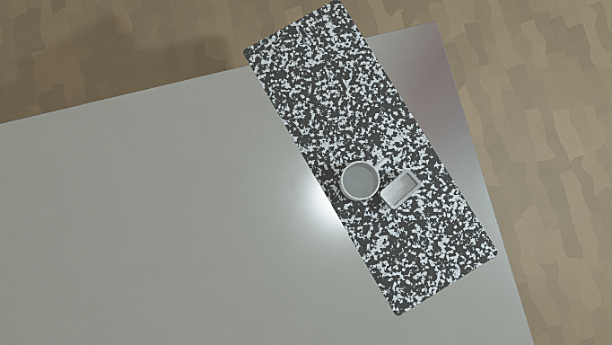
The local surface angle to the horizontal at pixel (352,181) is 0°.
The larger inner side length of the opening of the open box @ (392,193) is 70 mm.
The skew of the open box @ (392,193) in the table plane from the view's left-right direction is 41°.
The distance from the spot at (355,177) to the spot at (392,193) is 86 mm.
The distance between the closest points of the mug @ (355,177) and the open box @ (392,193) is 12 mm.
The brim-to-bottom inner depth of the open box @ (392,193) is 22 mm.
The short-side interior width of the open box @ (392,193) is 34 mm.
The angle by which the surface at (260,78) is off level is 1°.
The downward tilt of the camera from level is 84°.
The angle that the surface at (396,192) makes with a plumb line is 90°.
